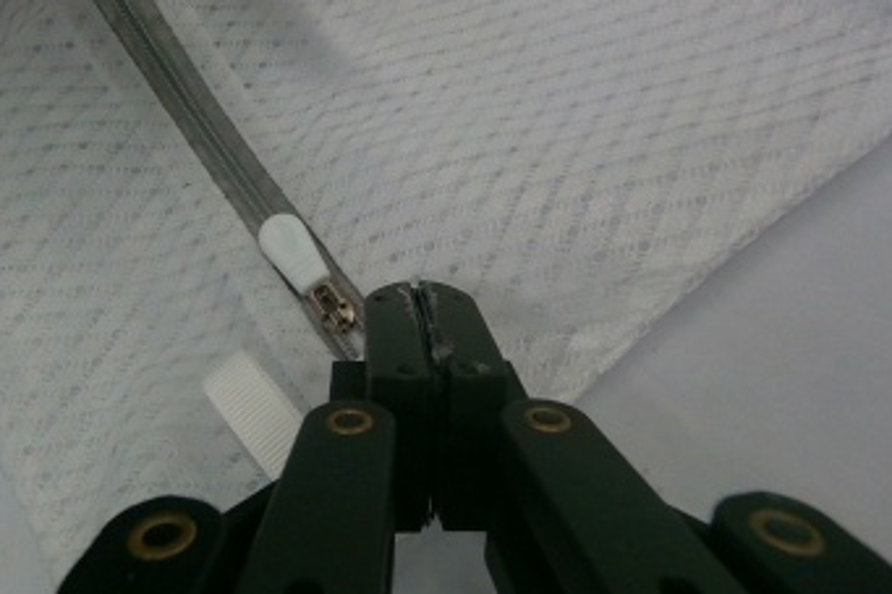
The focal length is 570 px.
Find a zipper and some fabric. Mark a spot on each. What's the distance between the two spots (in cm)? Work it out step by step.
Zipper: pixel (330, 297), depth: about 11.7 cm
Fabric: pixel (534, 150), depth: about 12.5 cm
Gap across the image: about 5.5 cm
Depth gap = 12.5 - 11.7 = 0.8 cm
Total distance = sqrt(gap across the image^2 + depth gap^2) = sqrt(5.5^2 + 0.8^2) = 5.6 cm
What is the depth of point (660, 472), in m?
0.098
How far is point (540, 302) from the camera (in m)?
0.112
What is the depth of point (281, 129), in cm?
14.2
